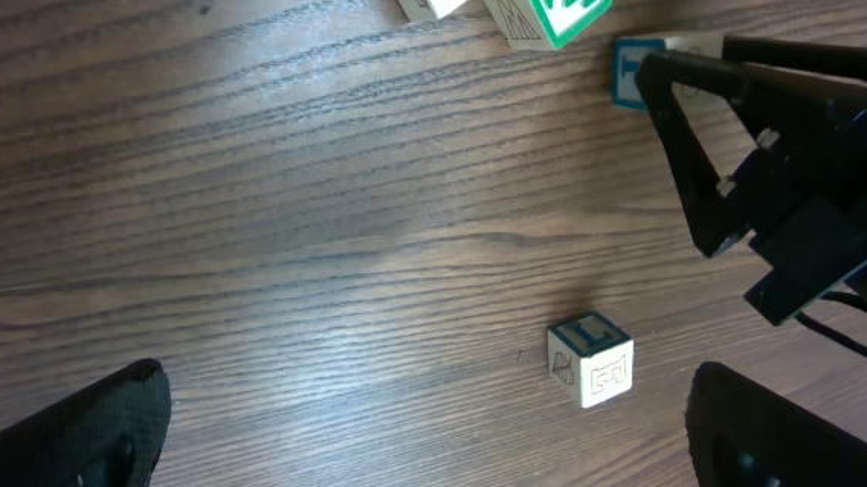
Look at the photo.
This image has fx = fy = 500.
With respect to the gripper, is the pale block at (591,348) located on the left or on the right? right
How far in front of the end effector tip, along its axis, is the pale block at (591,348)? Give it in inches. 4.4
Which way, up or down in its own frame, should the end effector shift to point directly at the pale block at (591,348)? down
